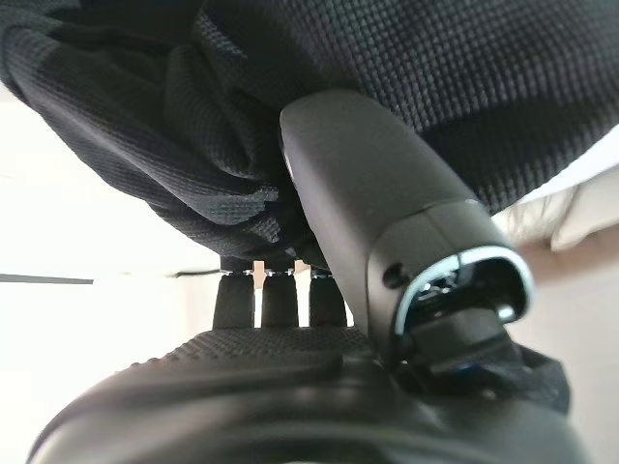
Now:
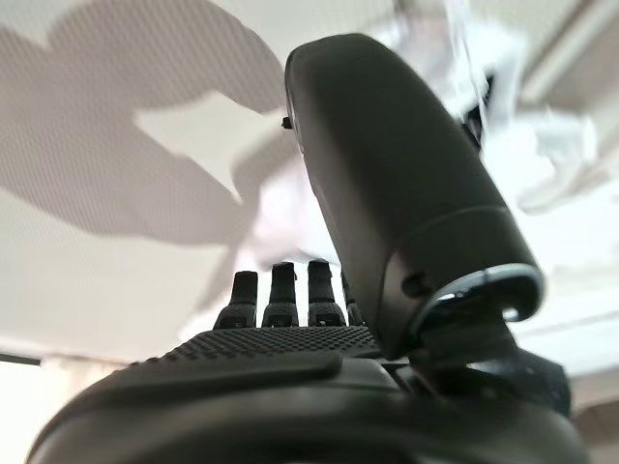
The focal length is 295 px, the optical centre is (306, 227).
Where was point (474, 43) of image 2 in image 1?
out of view
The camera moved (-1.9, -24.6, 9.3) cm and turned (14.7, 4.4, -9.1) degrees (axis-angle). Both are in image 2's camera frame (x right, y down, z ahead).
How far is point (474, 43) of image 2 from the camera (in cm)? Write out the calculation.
In image 1: out of view, so can't triangulate
Estimated depth ≈ 13.4 cm
